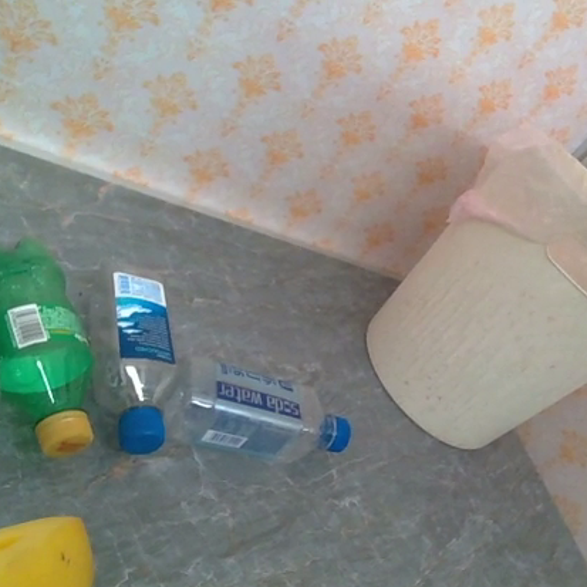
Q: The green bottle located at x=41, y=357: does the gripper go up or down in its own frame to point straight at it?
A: down
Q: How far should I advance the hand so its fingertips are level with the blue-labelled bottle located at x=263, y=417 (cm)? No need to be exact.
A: 29
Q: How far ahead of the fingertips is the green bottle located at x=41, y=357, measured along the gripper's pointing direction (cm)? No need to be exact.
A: 24
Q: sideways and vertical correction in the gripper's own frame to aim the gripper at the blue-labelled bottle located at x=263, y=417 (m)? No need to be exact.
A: left by 0.07 and down by 0.17
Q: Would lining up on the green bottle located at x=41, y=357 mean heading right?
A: no
